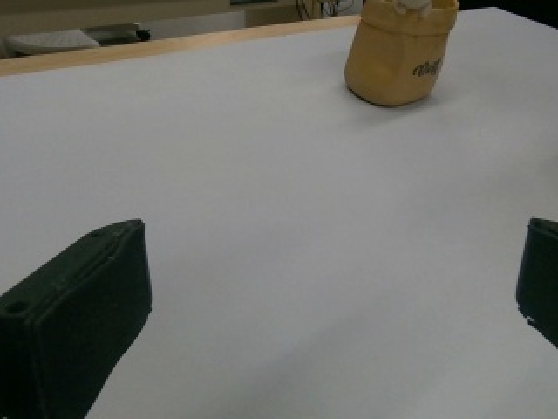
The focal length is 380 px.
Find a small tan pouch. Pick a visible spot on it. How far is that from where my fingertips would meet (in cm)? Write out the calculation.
Where the fingertips would meet: pixel (325, 234), depth ≈ 11.4 cm
Small tan pouch: pixel (400, 42), depth ≈ 28.9 cm
Ahead = object depth − fingertip depth = 28.9 − 11.4 = 17.5 cm
Right of the fingertips ≈ 7.2 cm
Down from the fingertips ≈ -13.5 cm
Distance = √(ahead² + right² + down²) = √(17.5² + 7.2² + (-13.5)²) = 23.2 cm
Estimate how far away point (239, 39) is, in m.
0.471
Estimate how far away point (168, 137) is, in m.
0.266
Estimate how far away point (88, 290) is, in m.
0.065
